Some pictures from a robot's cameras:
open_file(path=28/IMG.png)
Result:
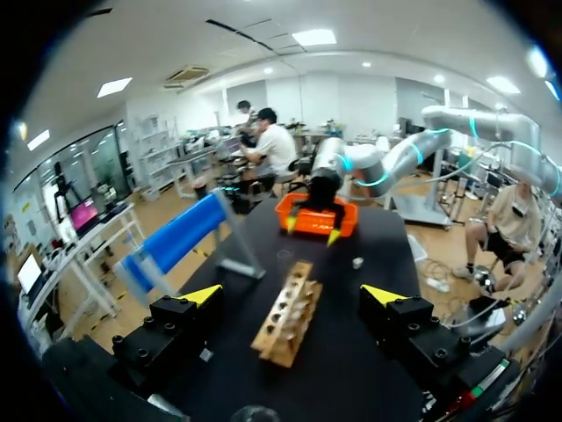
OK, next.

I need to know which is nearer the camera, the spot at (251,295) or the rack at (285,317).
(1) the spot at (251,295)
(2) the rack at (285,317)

2

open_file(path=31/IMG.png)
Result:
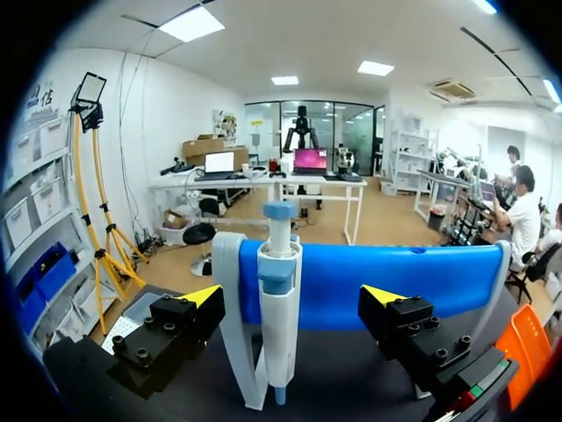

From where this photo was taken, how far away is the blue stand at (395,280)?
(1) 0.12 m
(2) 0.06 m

1

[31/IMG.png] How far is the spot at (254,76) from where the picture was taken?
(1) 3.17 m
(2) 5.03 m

1

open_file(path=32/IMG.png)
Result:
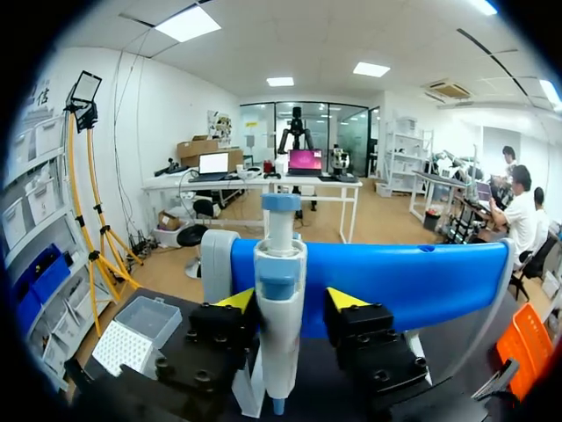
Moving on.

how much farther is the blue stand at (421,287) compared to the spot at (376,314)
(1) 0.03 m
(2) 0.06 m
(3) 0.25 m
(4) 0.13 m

1

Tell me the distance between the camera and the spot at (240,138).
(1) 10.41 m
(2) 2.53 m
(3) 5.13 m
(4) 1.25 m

3

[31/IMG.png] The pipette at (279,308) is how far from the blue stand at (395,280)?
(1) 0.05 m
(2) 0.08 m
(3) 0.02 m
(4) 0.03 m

2

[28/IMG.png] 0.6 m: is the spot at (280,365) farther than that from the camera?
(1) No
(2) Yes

1

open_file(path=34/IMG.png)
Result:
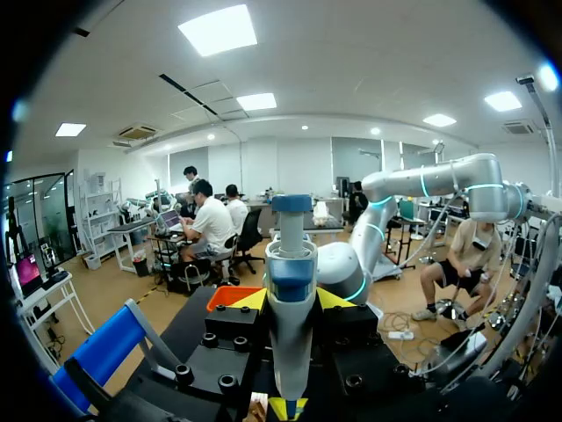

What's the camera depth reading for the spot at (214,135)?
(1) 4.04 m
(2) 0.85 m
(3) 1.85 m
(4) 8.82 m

1

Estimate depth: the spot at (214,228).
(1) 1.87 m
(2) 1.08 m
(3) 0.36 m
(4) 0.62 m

1

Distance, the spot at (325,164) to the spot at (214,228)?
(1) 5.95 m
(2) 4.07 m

2

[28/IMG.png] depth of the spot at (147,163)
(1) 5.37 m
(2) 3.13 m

2

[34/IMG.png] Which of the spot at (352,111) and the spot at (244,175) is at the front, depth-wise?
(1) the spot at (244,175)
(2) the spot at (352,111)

2

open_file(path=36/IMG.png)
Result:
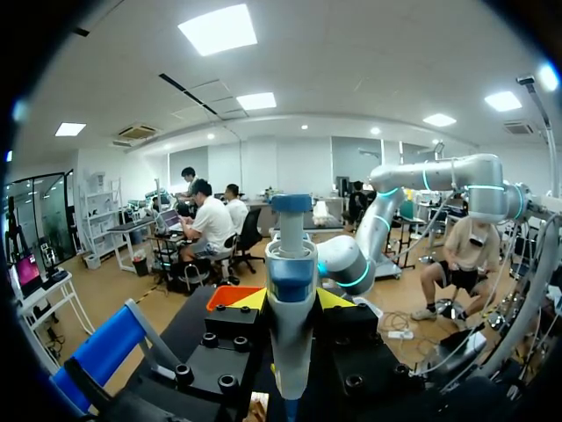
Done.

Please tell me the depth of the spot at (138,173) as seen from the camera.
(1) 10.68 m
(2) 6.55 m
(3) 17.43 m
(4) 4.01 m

4

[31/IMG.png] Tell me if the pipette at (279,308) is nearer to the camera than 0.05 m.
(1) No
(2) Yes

1

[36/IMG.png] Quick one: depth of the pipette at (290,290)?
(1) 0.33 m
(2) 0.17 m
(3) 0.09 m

3

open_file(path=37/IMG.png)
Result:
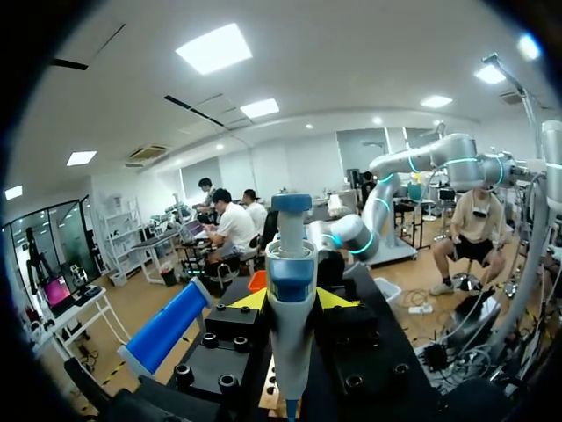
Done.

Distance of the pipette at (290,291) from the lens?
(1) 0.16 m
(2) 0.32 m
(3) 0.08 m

3

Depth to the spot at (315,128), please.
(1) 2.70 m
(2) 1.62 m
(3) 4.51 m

3

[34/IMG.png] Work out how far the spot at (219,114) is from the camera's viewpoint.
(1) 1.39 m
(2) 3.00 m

2

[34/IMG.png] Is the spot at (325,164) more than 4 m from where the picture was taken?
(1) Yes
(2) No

1

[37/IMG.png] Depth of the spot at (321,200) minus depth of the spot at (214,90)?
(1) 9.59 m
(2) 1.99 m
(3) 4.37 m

2

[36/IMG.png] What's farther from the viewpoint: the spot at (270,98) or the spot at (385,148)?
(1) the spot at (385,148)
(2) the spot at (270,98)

1

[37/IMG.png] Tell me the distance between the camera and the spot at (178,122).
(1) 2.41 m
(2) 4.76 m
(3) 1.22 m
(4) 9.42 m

1

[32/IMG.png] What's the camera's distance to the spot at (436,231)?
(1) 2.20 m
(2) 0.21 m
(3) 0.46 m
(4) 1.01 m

1

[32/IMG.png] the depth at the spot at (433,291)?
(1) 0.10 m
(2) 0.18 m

1

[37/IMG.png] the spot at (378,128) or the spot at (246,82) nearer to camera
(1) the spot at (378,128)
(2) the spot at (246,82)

2

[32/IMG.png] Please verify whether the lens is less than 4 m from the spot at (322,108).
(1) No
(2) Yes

1

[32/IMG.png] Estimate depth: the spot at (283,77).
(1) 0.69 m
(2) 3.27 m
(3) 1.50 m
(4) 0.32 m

2

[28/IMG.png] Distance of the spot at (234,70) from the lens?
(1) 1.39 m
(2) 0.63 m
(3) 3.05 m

3

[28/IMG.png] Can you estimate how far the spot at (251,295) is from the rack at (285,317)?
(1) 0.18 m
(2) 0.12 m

1

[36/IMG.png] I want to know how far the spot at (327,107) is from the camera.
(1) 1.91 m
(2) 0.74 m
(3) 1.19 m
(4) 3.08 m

4

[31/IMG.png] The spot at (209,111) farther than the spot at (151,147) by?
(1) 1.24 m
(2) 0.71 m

1

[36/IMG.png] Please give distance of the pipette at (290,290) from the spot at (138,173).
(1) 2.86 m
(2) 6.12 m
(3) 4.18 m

2

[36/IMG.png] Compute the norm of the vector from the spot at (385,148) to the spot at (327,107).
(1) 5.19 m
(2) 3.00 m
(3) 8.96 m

2

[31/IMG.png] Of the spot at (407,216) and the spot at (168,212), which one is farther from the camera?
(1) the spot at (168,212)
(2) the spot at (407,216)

2

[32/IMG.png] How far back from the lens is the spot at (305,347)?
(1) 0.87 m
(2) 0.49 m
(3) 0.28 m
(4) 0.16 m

3

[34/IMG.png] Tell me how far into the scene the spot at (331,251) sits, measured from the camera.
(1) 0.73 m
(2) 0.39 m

2

